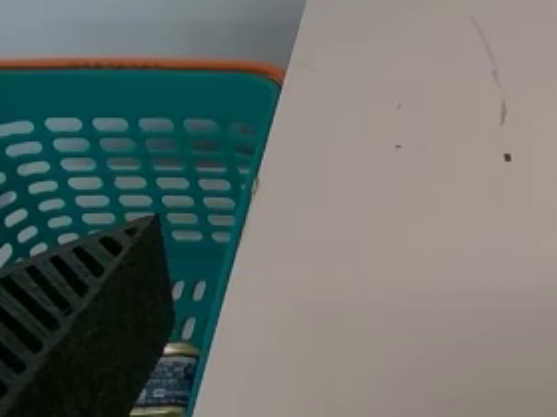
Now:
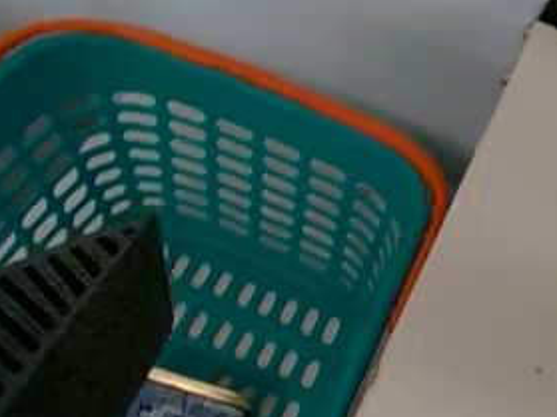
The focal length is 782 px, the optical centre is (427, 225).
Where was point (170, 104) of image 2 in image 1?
[47, 123]
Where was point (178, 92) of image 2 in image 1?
[49, 106]
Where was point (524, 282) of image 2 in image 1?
[367, 95]
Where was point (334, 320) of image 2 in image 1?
hidden
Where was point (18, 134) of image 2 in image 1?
out of view
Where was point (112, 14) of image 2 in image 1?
out of view
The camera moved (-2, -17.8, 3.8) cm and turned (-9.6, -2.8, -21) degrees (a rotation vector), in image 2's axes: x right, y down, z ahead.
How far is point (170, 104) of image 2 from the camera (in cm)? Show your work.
Match in image 1: (47, 123)
Lens distortion: small
Corrected for the turn = (47, 123) rotated by (9.6, 2.8, 21) degrees = (162, -137)
Shift in y = -137 − 104 = -241 px
Pixels from centre = -137 − 225 = -362 px
Depth = (focal length × move down − pixels from centre × move ahead) / shift = (782 × (-17.8) − (-362) × 3.8) / (-241) = (-13919.6 − (-1375.6)) / (-241) = -12544 / (-241) = 52.0 cm
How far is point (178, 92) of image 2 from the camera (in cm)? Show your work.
Match in image 1: (49, 106)
Lens distortion: small
Corrected for the turn = (49, 106) rotated by (9.6, 2.8, 21) degrees = (169, -154)
Shift in y = -154 − 92 = -246 px
Pixels from centre = -154 − 225 = -379 px
Depth = (focal length × move down − pixels from centre × move ahead) / shift = (782 × (-17.8) − (-379) × 3.8) / (-246) = (-13919.6 − (-1440.2)) / (-246) = -12479.4 / (-246) = 50.7 cm
